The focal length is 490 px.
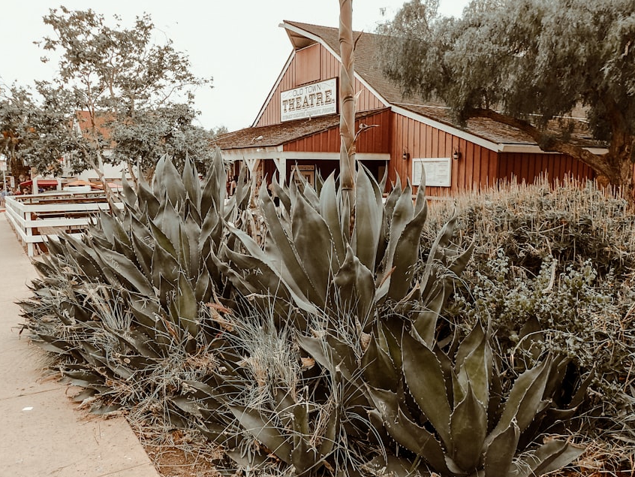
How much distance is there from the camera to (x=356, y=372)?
7.26 feet

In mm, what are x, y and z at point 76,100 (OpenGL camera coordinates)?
(-9746, 5576, -19796)

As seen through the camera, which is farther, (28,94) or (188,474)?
(28,94)

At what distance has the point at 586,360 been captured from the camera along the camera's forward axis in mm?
2257

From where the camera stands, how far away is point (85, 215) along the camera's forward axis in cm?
1183

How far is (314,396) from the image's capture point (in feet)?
7.91

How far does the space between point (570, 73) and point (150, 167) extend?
1449cm

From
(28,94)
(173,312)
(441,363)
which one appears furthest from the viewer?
(28,94)

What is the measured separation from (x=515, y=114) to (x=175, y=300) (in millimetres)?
14907

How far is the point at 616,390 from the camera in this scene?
7.07 feet

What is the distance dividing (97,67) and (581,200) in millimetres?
21397

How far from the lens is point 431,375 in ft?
6.53

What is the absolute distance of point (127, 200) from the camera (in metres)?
4.57

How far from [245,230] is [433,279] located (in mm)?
1683

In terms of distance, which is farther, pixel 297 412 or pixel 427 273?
pixel 427 273

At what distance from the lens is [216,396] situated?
8.05 feet

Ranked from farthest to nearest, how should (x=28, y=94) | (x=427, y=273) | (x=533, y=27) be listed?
(x=28, y=94)
(x=533, y=27)
(x=427, y=273)

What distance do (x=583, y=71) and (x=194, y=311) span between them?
13951 millimetres

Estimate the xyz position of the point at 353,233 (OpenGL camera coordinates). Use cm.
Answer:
(20, 2, -267)

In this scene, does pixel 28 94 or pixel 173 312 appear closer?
pixel 173 312

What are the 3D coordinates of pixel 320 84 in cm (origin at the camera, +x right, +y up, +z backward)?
(11, 631, -2008)

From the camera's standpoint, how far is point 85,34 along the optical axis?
20625 millimetres

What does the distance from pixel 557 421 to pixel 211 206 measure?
2.82m
